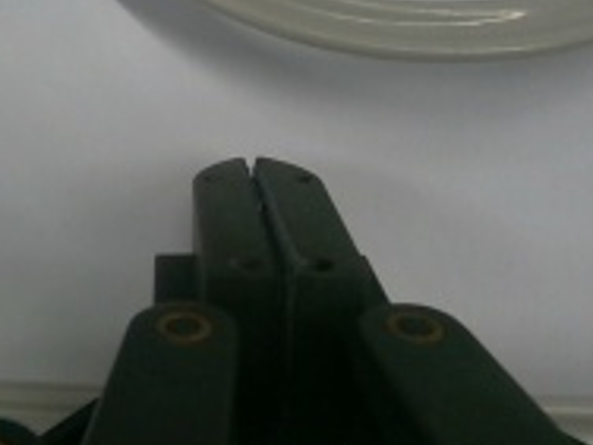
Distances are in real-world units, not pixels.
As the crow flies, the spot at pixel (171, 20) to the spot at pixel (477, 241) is 0.062 meters.
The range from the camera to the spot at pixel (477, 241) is 0.115 meters.
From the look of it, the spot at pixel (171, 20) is 0.112 meters from the camera.
